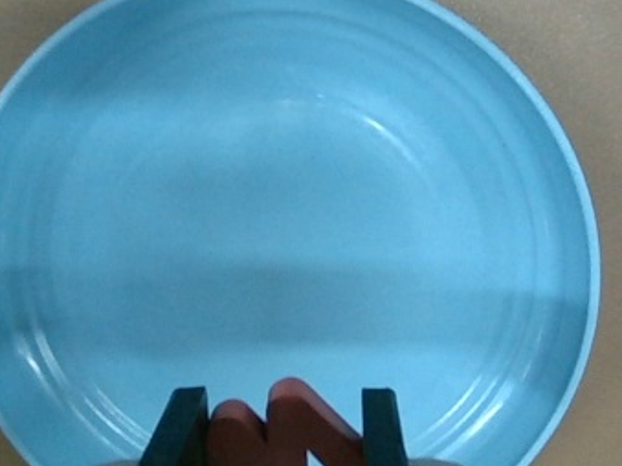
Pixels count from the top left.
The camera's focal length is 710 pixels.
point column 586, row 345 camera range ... 8.5in
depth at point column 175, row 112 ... 8.9in
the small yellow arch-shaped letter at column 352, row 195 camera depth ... not visible
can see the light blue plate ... yes
